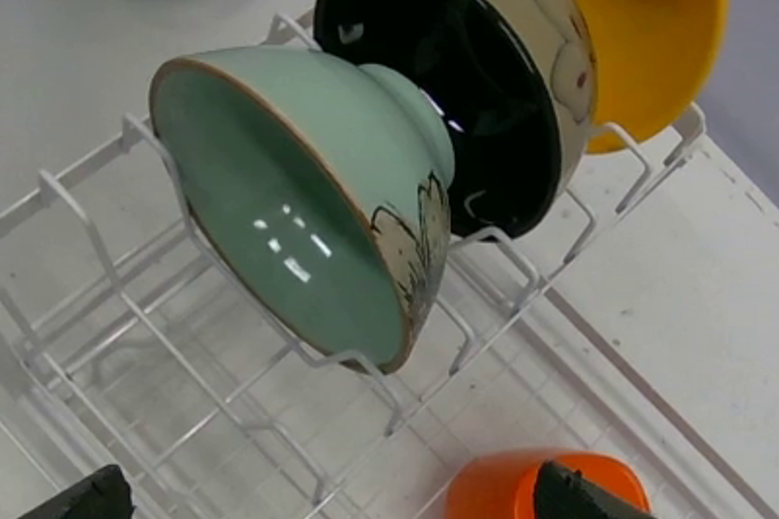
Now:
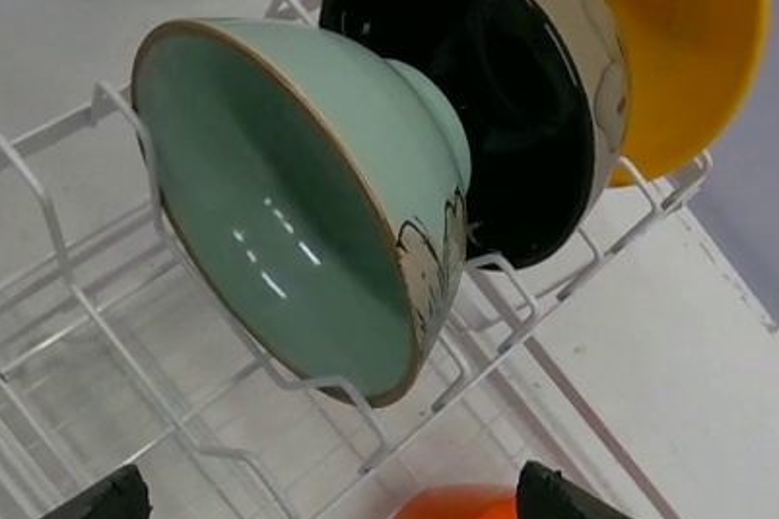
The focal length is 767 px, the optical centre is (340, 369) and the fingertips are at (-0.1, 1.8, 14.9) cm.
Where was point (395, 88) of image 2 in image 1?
[369, 91]
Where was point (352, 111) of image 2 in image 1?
[327, 118]
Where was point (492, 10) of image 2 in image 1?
[466, 5]
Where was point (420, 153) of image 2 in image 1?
[394, 146]
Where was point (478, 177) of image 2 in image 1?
[464, 160]
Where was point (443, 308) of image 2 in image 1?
[428, 279]
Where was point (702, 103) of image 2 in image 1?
[680, 62]
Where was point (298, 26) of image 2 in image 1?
[286, 46]
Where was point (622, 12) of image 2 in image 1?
out of view
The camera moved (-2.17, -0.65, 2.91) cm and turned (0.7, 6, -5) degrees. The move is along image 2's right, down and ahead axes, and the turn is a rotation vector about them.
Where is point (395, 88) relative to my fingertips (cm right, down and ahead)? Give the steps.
Same point in image 1: (369, 91)
Lens distortion: small
Without the rotation = (369, 91) rotated by (-0.7, -6, 5) degrees = (312, 102)
Parallax in x = 312 - 395 = -83 px
Pixels from centre = 312 - 340 = -28 px
Depth = (focal length * move right - pixels from centre * move ahead) / parallax = (767 * (-2.17) - (-28) * 2.91) / (-83) = (-1664.39 - (-81.48)) / (-83) = -1582.91 / (-83) = 19.1 cm
Right of the camera = (x - centre x) * depth / focal length = (395 - 340) * 19.1 / 767 = 1.4 cm
Down from the camera = (y - centre y) * depth / focal length = (88 - 369) * 19.1 / 767 = -7.0 cm
Offset = (right, down, depth) - fingertips = (1.4, -7.0, 19.1) - (-0.1, 1.8, 14.9) = (1.5, -8.8, 4.2) cm
Between the fingers? no
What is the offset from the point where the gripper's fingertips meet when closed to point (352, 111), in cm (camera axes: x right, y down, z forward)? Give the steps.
Same point in image 1: (327, 118)
Lens distortion: small
Without the rotation = (327, 118) rotated by (-0.7, -6, 5) degrees = (268, 123)
Parallax in x = 268 - 352 = -84 px
Pixels from centre = 268 - 340 = -72 px
Depth = (focal length * move right - pixels from centre * move ahead) / parallax = (767 * (-2.17) - (-72) * 2.91) / (-84) = (-1664.39 - (-209.52)) / (-84) = -1454.87 / (-84) = 17.3 cm
Right of the camera = (x - centre x) * depth / focal length = (352 - 340) * 17.3 / 767 = 0.3 cm
Down from the camera = (y - centre y) * depth / focal length = (111 - 369) * 17.3 / 767 = -5.8 cm
Offset = (right, down, depth) - fingertips = (0.3, -5.8, 17.3) - (-0.1, 1.8, 14.9) = (0.4, -7.6, 2.4) cm
Between the fingers? no
